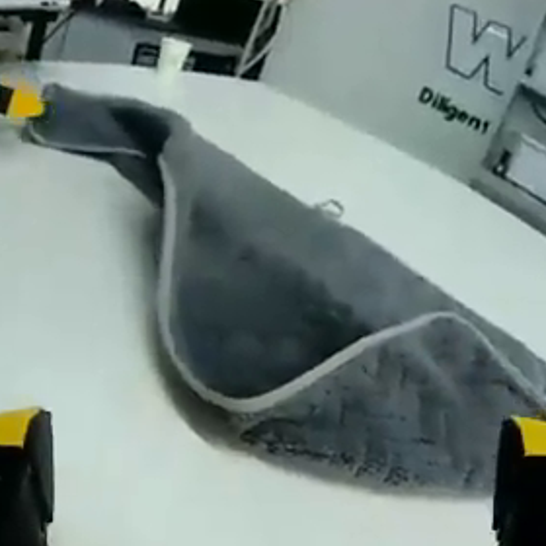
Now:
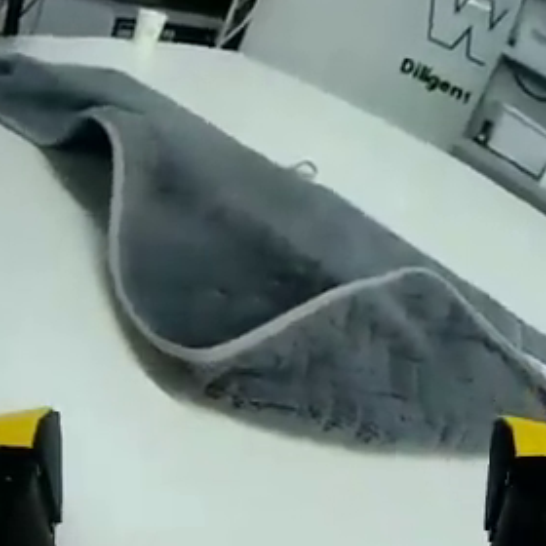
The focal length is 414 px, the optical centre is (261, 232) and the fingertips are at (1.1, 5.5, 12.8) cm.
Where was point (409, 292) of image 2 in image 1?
[438, 338]
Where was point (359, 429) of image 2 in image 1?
[389, 474]
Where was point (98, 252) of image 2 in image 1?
[144, 295]
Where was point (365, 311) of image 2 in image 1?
[396, 357]
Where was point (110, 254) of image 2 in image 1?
[159, 300]
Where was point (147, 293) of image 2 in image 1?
[191, 340]
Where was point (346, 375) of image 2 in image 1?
[377, 421]
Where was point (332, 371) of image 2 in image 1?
[364, 417]
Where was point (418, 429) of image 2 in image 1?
[445, 474]
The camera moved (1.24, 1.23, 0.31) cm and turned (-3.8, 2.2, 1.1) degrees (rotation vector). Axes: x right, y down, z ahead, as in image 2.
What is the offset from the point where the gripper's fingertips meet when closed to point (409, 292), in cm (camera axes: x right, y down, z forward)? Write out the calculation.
In image 1: (438, 338)
Lens distortion: too large to triangulate
Depth ≈ 29.3 cm
Right of the camera ≈ 11.1 cm
Down from the camera ≈ 4.5 cm
From the fingertips = (right, down, depth) - fingertips = (11.1, 4.5, 29.3) - (1.1, 5.5, 12.8) = (10.0, -1.0, 16.5) cm
Is that point where the fingertips would close? no
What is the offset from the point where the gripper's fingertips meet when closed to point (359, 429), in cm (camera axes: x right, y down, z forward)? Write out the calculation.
In image 1: (389, 474)
Lens distortion: too large to triangulate
Depth ≈ 18.2 cm
Right of the camera ≈ 4.8 cm
Down from the camera ≈ 9.7 cm
From the fingertips = (right, down, depth) - fingertips = (4.8, 9.7, 18.2) - (1.1, 5.5, 12.8) = (3.7, 4.2, 5.4) cm
Is that point where the fingertips would close? no
